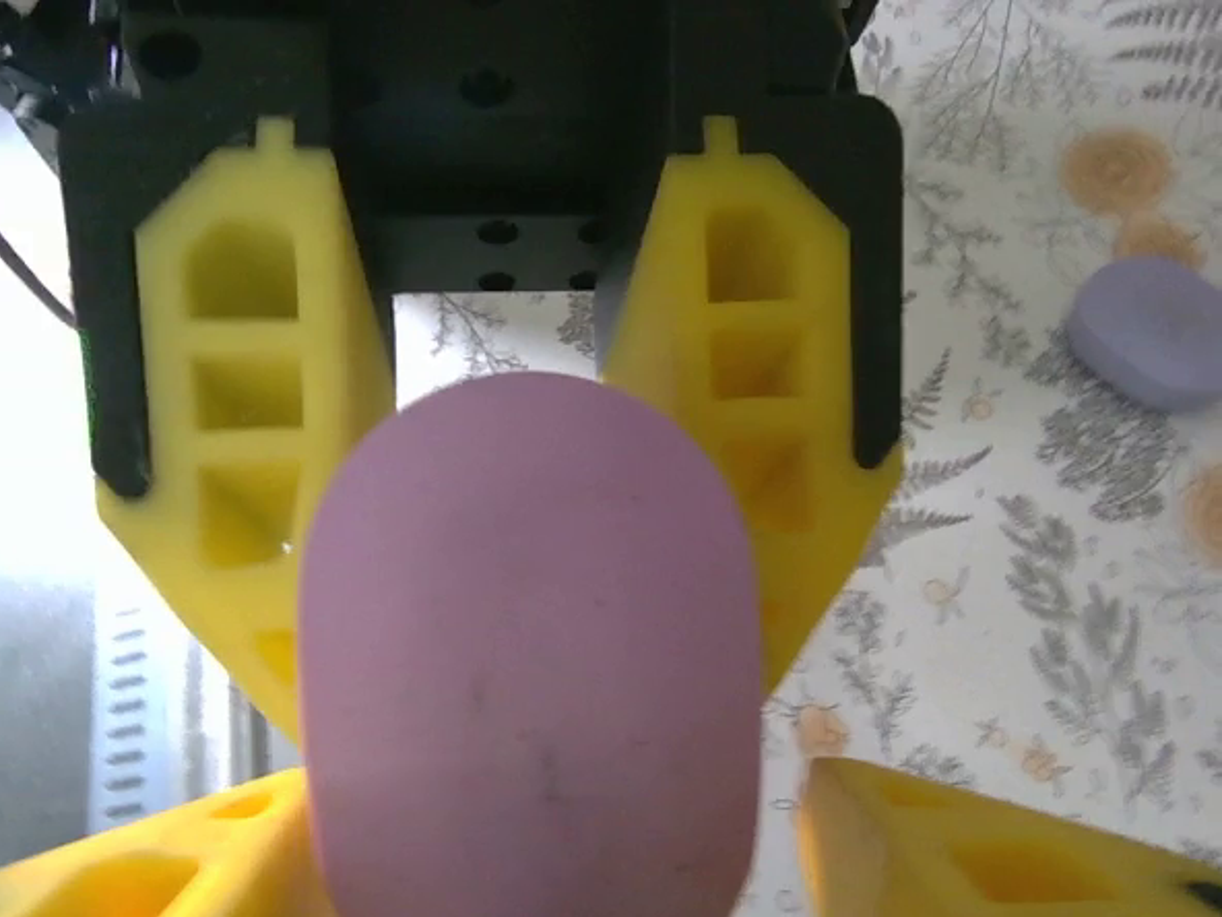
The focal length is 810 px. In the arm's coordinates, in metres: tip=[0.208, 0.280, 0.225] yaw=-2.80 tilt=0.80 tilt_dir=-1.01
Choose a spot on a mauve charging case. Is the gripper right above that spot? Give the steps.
Mauve charging case: at (531, 682)
Where the gripper would land: (577, 802)
Gap right in the picture ≈ 0.004 m
Gap up in the picture ≈ 0.010 m
Picture right, in the arm's axes = (cos(yaw), sin(yaw)) = (cos(-2.80), sin(-2.80)) = (-0.942, -0.335)
Picture up, in the arm's axes = (-sin(yaw), cos(yaw)) = (0.335, -0.942)
Move = gap right · picture right + gap up · picture up = 0.004 · (-0.942, -0.335) + 0.010 · (0.335, -0.942) = (0.000, -0.011) m
New position = tip + move = (0.208, 0.280) + (0.000, -0.011) = (0.208, 0.269) m
Length of the move = √(0.000² + (-0.011)²) = 0.011 m
Lined up (within 0.02 m)? 0.011 < 0.02, so yes
